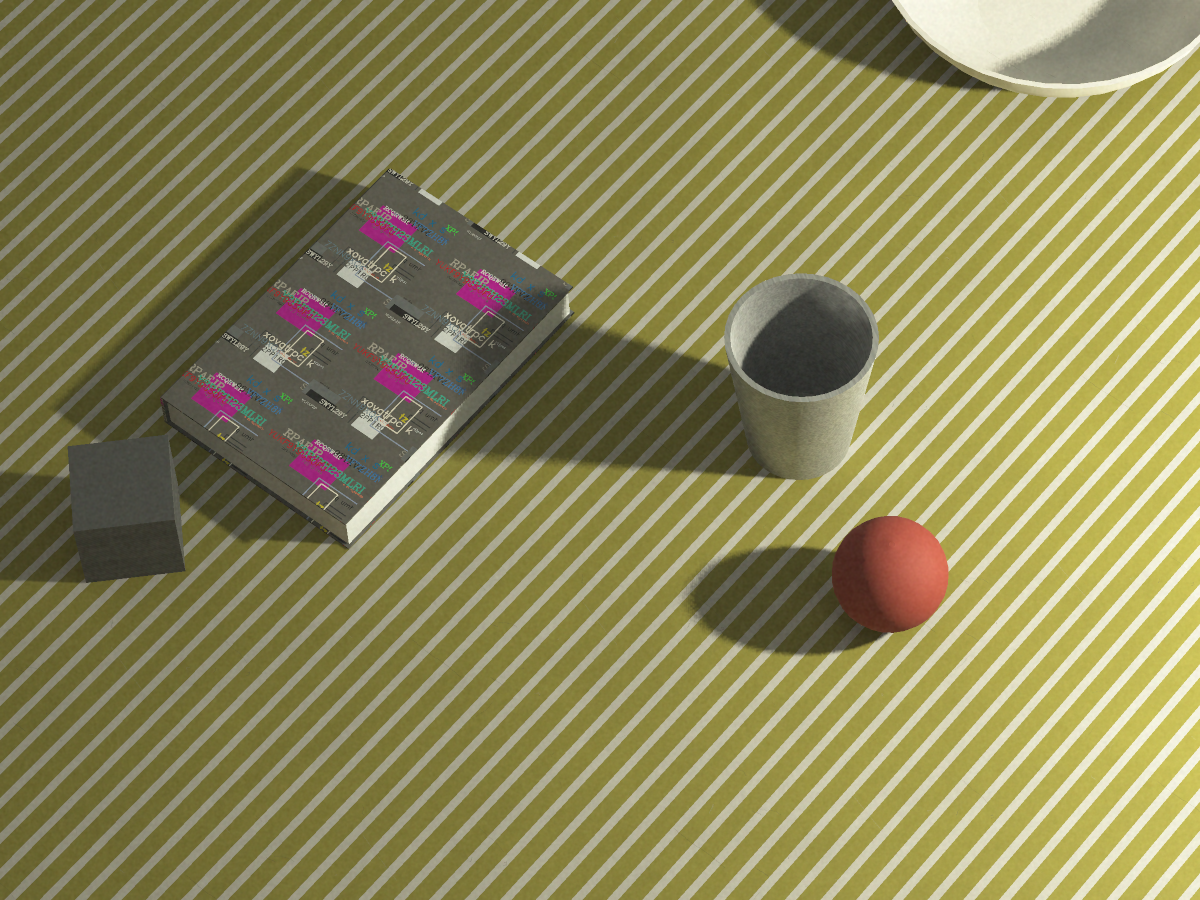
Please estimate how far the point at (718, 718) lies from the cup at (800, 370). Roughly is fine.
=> About 0.2 metres.
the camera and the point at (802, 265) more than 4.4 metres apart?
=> No.
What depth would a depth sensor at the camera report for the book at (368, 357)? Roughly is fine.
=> About 2.2 metres.
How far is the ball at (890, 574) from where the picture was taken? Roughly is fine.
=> About 2.1 metres.
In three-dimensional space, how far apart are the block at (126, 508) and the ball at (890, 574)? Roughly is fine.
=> About 0.4 metres.
